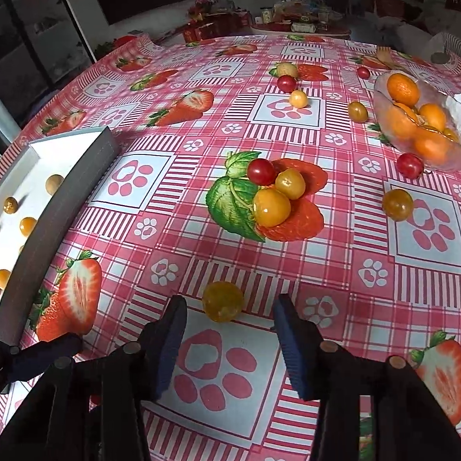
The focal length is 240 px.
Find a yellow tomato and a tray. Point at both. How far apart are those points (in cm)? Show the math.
Yellow tomato: pixel (222, 300), depth ≈ 11.8 cm
Tray: pixel (50, 224), depth ≈ 16.9 cm
Offset across the image ≈ 15.8 cm
Depth offset = 16.9 - 11.8 = 5.1 cm
Straight-line distance = √(offset across the image² + depth offset²) = √(15.8² + 5.1²) = 16.6 cm
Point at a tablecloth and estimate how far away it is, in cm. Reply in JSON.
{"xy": [345, 263], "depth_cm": 13.1}
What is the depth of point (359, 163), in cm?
16.7
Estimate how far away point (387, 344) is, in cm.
10.2
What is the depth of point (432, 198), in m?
0.139
